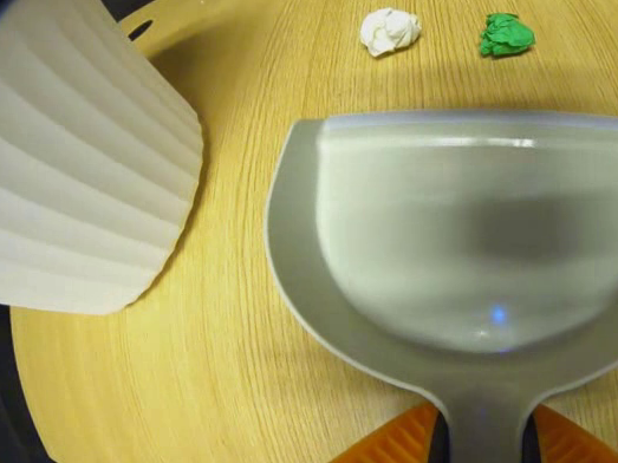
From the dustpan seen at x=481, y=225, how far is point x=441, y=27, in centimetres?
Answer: I'd say 16.0 centimetres.
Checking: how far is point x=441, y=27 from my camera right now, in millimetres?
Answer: It's roughly 207 millimetres from the lens.
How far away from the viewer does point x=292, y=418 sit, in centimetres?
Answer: It's about 17.0 centimetres away.
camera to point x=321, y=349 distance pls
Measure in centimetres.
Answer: Around 17.4 centimetres.
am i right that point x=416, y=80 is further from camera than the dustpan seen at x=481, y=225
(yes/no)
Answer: yes
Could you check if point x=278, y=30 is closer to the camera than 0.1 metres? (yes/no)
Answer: no
